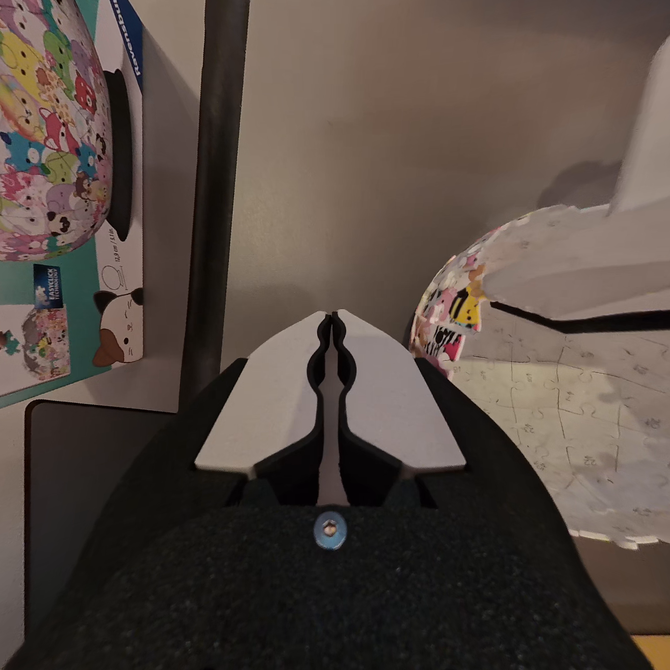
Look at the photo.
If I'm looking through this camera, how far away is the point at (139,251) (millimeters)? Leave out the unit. 167
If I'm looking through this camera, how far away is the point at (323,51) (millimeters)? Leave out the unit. 162
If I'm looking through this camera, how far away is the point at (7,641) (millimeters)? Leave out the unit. 199
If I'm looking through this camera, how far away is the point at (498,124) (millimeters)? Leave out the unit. 172
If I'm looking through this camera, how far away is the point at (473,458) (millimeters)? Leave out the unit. 65
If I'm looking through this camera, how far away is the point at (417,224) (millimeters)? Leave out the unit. 178
